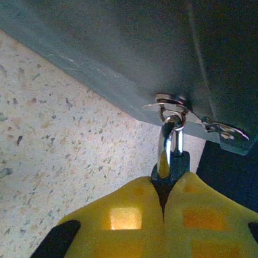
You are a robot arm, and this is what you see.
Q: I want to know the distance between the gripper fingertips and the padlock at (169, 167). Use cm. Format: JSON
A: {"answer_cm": 0.9}
